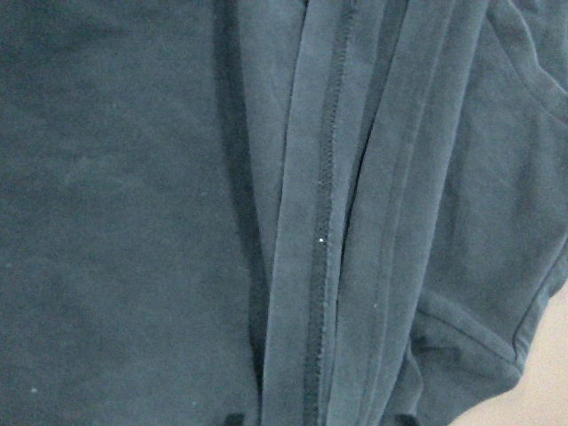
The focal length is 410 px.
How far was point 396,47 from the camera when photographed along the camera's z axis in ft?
0.638

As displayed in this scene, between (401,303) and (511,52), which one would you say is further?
(511,52)

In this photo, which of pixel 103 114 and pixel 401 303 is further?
pixel 401 303

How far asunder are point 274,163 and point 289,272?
0.151 ft

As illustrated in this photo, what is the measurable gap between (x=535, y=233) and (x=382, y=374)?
10.9 cm

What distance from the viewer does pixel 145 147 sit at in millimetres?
163

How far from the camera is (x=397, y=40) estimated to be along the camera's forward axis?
0.196 metres

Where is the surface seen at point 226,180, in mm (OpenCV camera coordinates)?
(-25, -13, 172)

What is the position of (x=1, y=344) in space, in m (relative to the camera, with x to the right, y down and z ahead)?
(-0.104, 0.049, 0.150)

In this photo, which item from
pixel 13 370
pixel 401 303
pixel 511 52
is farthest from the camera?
pixel 511 52

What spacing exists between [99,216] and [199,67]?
0.072m

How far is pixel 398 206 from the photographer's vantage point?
0.185 m

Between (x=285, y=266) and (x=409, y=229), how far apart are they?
0.059 meters

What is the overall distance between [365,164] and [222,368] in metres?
0.108

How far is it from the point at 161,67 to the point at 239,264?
0.086 metres

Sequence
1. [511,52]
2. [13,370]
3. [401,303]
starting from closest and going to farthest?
1. [13,370]
2. [401,303]
3. [511,52]

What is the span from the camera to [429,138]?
0.195 metres

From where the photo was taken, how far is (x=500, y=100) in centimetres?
20.2

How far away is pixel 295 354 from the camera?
16.8 cm

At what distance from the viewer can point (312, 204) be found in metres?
0.176

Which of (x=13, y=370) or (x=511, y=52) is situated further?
(x=511, y=52)

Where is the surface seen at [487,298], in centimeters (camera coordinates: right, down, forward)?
(9.9, 4.2, 20.0)

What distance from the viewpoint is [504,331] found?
0.201 meters
